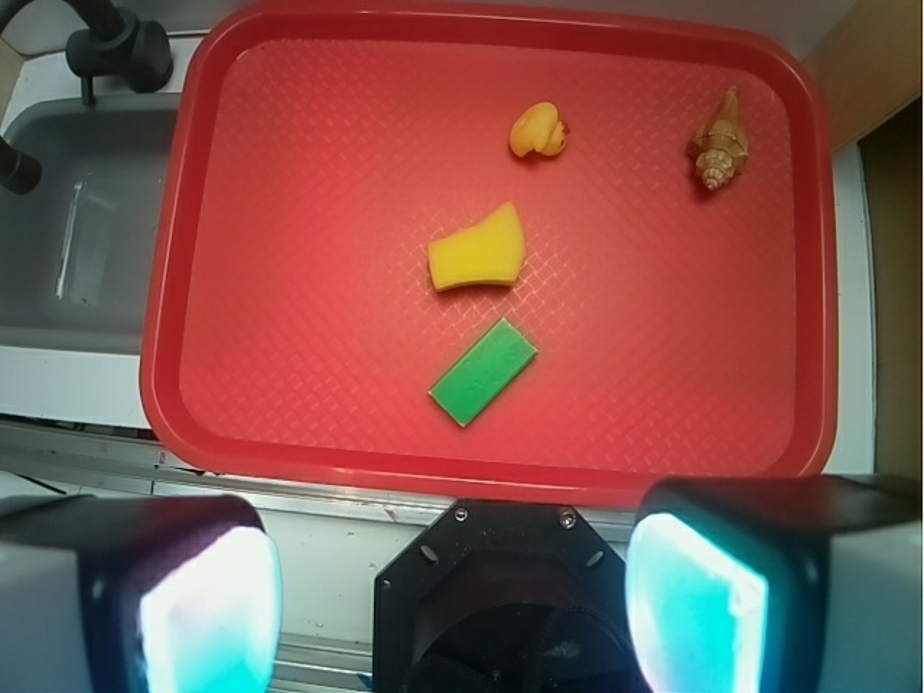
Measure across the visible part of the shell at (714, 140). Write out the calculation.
Physical size: about 3.0 cm
Edge pixels: (692, 145), (746, 134)
Apparent size = sqrt((746 - 692)^2 + (145 - 134)^2) = 55 px
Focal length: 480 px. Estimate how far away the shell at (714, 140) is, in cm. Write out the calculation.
Depth = focal length * physical size / apparent size = 480 * 3.0 / 55 = 26.2 cm
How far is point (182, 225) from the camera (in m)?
0.289
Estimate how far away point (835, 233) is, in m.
0.272
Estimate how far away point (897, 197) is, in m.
0.271
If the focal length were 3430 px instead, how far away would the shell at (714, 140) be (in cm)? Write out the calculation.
Depth = focal length * physical size / apparent size = 3430 * 3.0 / 55 = 187.1 cm
